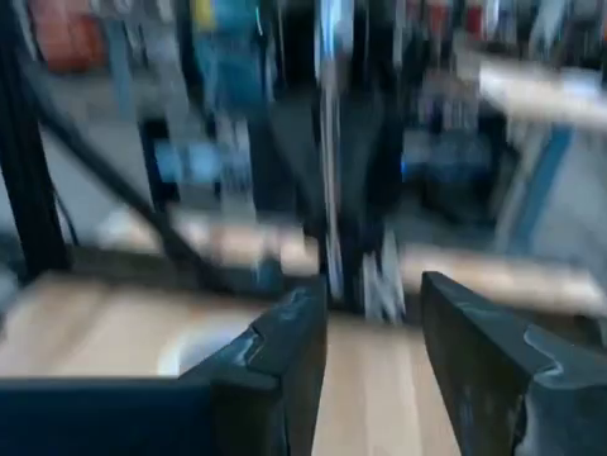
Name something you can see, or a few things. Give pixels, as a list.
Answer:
- wrench (331,141)

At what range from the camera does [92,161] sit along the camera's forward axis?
1.469ft

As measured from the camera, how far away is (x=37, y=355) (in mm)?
421

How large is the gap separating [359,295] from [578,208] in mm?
2781

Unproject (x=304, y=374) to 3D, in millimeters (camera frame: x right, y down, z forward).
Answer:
(0, 27, 75)

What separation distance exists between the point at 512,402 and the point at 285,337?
0.037 m

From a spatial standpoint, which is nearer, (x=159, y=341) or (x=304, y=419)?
(x=304, y=419)

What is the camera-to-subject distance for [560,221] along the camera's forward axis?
2.422 m

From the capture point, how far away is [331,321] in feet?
1.601

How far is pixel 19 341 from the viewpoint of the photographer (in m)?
0.434

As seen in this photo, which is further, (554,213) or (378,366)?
(554,213)

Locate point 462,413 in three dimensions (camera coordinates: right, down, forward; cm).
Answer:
(3.1, 3.6, 7.8)

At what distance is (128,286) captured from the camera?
52.1 cm

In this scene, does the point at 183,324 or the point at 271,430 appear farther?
the point at 183,324

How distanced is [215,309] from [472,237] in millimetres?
1926

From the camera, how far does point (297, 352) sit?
6.9cm

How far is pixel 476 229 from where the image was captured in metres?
2.193
